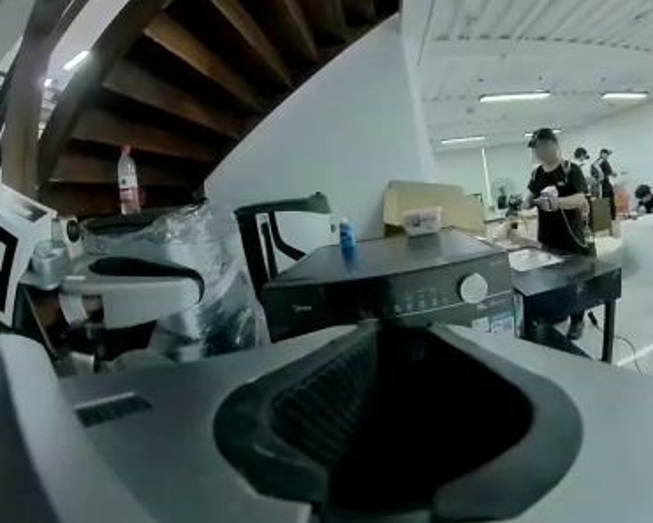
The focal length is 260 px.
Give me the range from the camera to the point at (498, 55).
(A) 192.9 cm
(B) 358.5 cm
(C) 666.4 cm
(A)
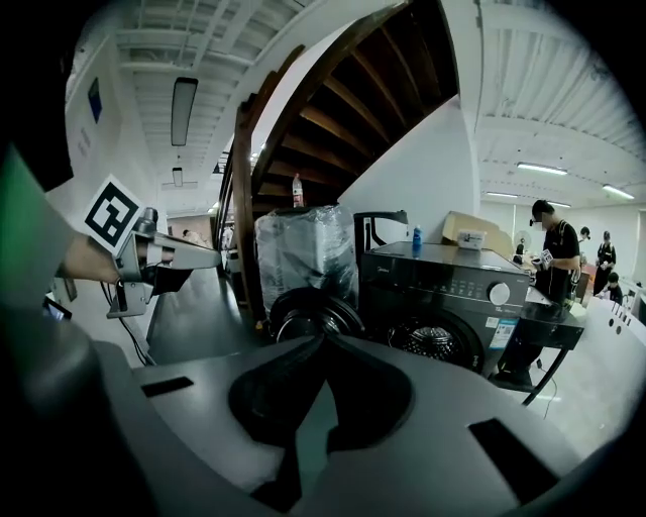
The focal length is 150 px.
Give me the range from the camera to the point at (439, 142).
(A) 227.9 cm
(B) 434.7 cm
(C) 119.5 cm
(C)
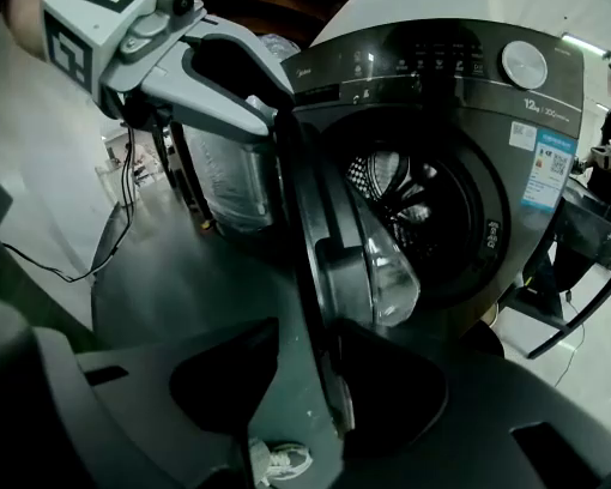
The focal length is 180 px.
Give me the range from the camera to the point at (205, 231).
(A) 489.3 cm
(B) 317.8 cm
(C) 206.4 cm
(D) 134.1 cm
(D)
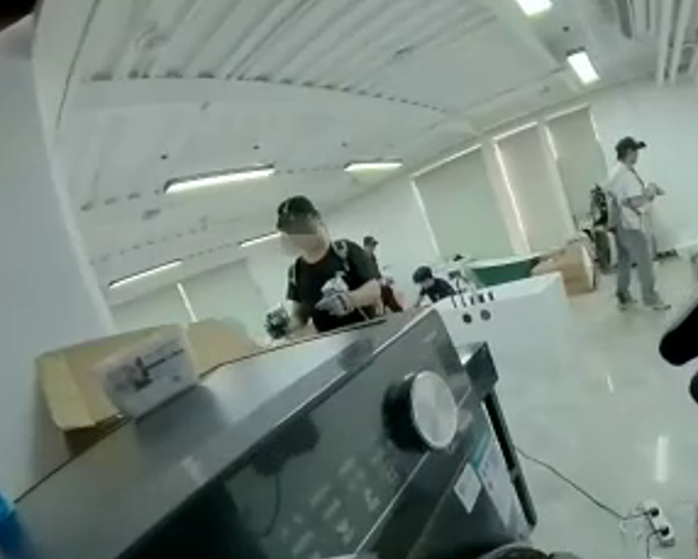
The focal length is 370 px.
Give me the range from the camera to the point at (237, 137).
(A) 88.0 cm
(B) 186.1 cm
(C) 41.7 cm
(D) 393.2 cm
(D)
